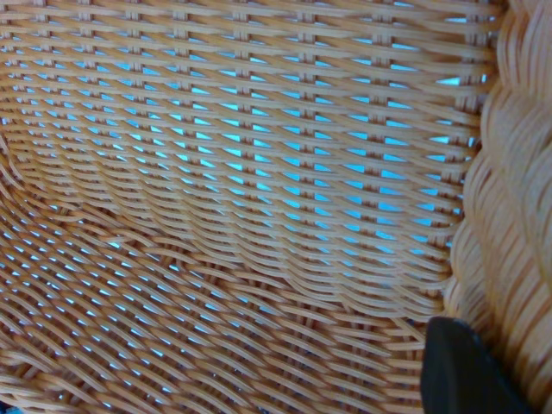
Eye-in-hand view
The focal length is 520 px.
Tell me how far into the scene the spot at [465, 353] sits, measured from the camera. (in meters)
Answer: 0.103 m
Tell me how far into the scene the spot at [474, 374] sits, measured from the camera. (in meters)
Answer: 0.096 m
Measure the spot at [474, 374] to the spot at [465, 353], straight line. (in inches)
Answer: 0.3 in
